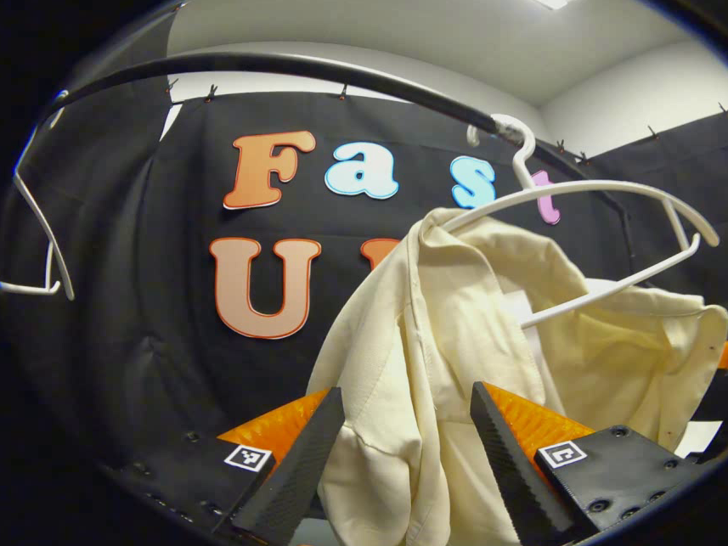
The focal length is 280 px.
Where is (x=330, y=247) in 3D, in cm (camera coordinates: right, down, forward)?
(-9.7, -8.0, 75.7)

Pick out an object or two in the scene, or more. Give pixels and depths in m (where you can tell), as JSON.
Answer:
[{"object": "black rail", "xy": [287, 65]}, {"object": "cream shirt", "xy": [447, 322], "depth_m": 0.153}, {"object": "tilted white hanger", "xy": [609, 188]}]

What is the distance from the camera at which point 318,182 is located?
79.6 centimetres

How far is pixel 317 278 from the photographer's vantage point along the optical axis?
74.7cm

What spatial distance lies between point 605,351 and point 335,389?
228mm

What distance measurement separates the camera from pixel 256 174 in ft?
2.52

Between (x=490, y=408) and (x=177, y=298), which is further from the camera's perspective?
(x=177, y=298)

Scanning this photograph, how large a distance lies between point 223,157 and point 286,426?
37.94 inches

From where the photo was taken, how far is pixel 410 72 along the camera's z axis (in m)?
1.54

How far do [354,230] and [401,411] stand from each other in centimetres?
69.0

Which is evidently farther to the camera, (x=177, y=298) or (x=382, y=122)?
(x=382, y=122)

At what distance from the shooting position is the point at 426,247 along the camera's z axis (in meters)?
0.16

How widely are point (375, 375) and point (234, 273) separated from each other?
0.70 meters

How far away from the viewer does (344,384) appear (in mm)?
139

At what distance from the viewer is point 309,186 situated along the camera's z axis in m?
0.79

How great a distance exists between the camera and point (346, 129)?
86.7 centimetres

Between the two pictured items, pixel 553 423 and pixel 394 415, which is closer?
pixel 553 423

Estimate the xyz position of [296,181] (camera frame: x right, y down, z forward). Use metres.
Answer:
(-0.220, -0.319, 0.786)
